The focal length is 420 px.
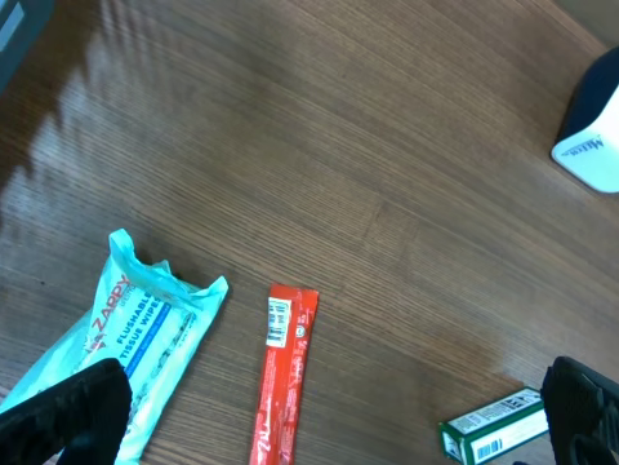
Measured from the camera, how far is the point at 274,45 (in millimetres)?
323

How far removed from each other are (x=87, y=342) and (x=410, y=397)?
22.9cm

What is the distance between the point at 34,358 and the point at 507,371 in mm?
351

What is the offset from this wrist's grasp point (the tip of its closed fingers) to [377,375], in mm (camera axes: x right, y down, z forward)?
(46, 75, 223)

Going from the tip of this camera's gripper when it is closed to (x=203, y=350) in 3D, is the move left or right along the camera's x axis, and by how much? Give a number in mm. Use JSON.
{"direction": "left", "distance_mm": 77}

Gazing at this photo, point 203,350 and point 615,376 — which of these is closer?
point 203,350

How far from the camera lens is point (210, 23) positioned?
311 mm

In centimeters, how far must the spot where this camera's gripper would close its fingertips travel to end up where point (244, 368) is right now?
21.3

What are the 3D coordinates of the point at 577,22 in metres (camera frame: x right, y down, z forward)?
(0.279, -0.219, 0.414)

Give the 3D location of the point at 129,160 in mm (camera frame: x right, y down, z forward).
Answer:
(-119, -48, 287)

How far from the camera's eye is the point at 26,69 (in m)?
0.276

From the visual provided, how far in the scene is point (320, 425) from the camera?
0.302 meters

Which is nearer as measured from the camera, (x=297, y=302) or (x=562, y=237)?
(x=297, y=302)

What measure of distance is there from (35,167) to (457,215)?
0.309m

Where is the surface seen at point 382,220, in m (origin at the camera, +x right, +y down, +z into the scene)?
(0.059, -0.010, 0.332)

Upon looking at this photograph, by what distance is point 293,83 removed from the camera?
1.063 feet

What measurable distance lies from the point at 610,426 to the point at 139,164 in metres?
0.286

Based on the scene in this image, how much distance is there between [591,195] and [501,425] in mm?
245

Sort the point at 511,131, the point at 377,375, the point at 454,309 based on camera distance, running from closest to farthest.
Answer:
the point at 377,375, the point at 454,309, the point at 511,131

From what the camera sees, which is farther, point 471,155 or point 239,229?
point 471,155

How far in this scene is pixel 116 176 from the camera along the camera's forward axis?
0.931ft

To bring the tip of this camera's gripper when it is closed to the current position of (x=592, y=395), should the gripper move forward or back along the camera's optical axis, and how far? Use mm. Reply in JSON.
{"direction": "back", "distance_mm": 22}

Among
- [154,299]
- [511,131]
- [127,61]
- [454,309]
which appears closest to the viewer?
[154,299]

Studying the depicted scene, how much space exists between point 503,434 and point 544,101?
30.6 centimetres

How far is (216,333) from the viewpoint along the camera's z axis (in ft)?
0.951

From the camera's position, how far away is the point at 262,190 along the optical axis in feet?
1.013

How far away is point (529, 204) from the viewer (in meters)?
0.374
